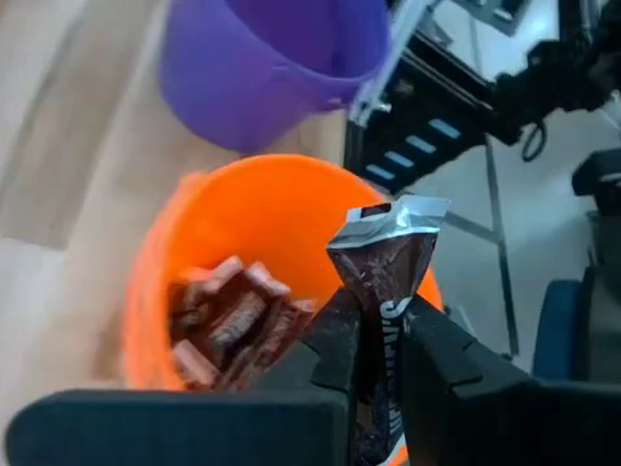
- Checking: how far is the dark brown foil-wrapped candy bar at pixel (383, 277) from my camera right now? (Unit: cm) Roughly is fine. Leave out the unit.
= 9
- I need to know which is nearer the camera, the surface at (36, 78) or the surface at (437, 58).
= surface at (36, 78)
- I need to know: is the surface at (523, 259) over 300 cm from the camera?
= no
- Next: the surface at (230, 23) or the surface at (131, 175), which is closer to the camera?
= surface at (230, 23)
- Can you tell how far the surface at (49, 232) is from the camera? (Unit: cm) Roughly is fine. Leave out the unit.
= 24
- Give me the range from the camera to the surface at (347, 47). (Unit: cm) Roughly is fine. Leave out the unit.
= 32
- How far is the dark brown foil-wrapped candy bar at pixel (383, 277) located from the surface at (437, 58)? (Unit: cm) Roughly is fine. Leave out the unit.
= 51
